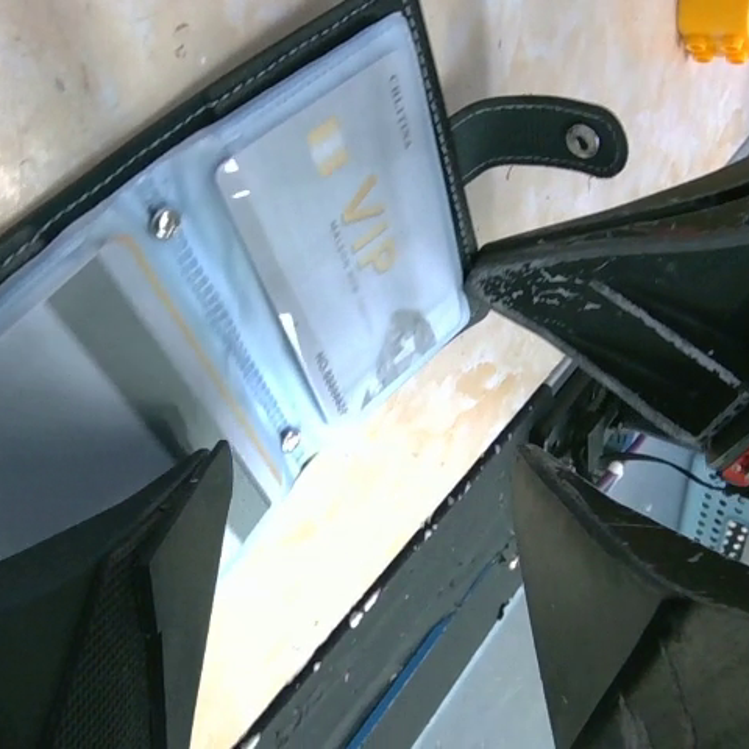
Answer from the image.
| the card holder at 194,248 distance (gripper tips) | 5.8 centimetres |
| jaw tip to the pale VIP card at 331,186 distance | 6.2 centimetres |
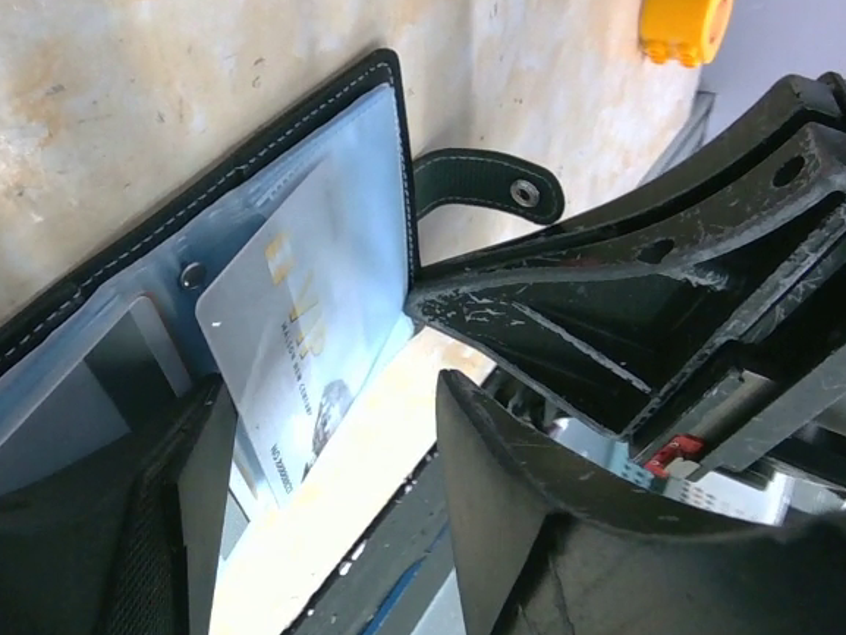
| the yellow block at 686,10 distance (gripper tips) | 30.1 centimetres |
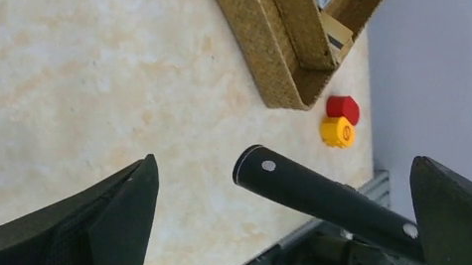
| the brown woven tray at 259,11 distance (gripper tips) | 33.9 centimetres |
